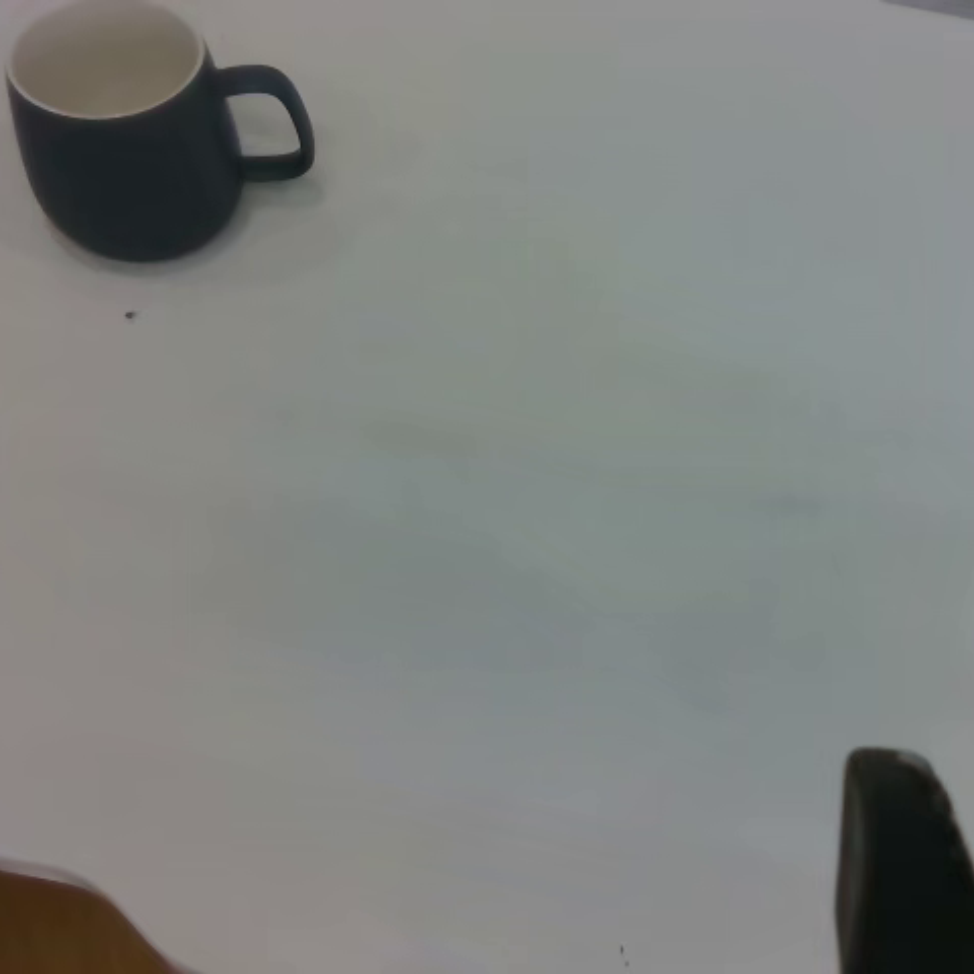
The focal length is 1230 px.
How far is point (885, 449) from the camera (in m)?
0.553
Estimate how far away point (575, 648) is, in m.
0.491
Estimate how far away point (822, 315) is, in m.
0.588
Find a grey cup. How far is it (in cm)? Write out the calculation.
Location: (122, 155)
Edge pixels: (35, 194), (214, 64)
Apparent size = √((214 - 35)² + (194 - 64)²) = 221 px
Real size ≈ 10.0 cm
Distance from the camera = focal length × real size / apparent size = 1230 × 10.0 / 221 = 55.7 cm
